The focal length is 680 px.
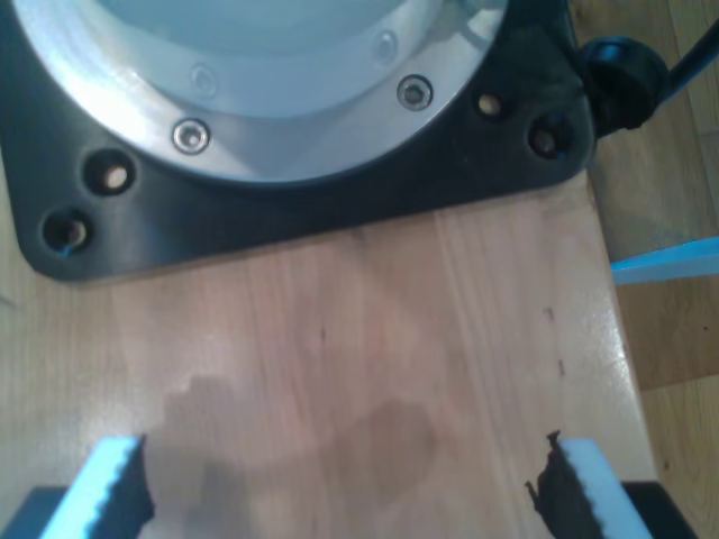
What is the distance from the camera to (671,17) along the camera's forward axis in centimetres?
104.6

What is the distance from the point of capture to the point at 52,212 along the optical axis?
0.17 metres

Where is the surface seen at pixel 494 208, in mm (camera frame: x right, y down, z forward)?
(35, -17, 180)

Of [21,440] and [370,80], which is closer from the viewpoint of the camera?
[370,80]

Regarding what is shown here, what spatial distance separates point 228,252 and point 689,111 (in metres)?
1.03

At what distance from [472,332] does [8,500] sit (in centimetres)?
12.2

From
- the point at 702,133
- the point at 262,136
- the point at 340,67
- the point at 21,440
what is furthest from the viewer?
the point at 702,133

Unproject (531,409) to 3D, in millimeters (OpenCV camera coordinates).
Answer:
(44, 35, 178)

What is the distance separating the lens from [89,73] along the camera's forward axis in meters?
0.16

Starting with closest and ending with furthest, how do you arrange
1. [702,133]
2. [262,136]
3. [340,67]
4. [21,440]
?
[340,67] < [262,136] < [21,440] < [702,133]

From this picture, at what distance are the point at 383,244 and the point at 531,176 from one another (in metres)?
0.04

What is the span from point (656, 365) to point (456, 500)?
899 millimetres

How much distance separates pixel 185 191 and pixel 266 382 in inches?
2.03

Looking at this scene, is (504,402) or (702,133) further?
(702,133)

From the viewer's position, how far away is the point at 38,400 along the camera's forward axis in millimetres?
170

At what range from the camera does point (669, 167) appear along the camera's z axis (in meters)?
1.02

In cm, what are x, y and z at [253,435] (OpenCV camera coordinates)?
(-2.7, 4.0, 17.3)

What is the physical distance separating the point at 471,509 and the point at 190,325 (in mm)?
86

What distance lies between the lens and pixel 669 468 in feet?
3.20

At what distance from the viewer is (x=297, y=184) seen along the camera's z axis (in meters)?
0.16

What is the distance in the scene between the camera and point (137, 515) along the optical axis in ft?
0.40

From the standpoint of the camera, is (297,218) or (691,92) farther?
(691,92)

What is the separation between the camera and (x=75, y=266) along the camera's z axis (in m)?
0.17
